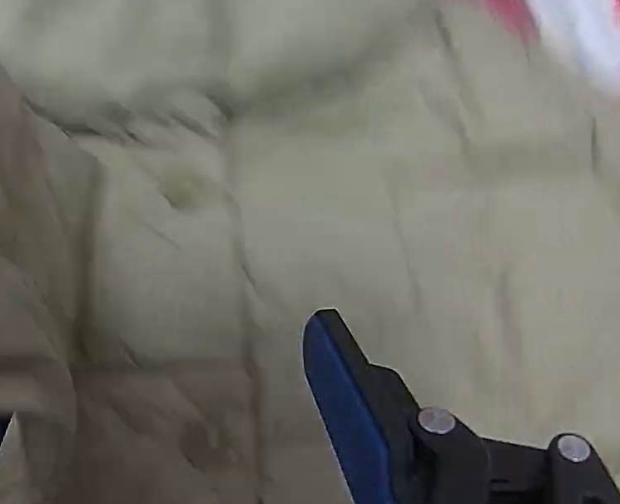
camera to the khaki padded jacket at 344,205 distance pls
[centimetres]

about 20.4 centimetres

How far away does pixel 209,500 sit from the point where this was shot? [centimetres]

about 15.6 centimetres

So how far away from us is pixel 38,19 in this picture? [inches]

about 7.4 inches

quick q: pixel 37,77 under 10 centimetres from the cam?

no

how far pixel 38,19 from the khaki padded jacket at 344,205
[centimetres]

about 15.6 centimetres

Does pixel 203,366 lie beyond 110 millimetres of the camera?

yes

